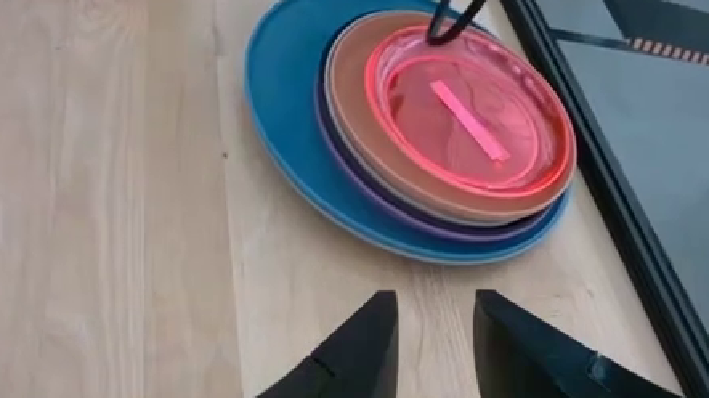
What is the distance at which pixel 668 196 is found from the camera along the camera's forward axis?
6.078 ft

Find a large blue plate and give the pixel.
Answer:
(287, 106)

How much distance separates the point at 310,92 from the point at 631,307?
0.931 ft

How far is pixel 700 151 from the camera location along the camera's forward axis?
81.72 inches

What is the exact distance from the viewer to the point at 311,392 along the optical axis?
63 millimetres

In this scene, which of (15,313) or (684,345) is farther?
(684,345)

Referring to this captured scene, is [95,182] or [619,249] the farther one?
[619,249]

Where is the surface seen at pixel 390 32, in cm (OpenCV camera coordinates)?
(2.8, -12.4, 39.0)

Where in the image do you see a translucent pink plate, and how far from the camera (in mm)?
(474,111), 383 mm

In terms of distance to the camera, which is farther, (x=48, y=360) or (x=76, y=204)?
(x=76, y=204)

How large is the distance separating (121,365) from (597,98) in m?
2.184

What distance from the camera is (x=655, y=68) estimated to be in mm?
2350

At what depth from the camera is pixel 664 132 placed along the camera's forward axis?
2.086m

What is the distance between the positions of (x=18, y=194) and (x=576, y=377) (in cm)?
31.4

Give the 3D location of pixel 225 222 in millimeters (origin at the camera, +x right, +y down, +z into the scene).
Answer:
(-78, 14, 319)

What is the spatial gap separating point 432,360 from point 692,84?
265.7 cm

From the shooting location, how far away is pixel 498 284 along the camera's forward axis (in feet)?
1.148

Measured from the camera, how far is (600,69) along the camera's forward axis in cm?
220.7

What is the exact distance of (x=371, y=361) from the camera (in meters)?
0.071
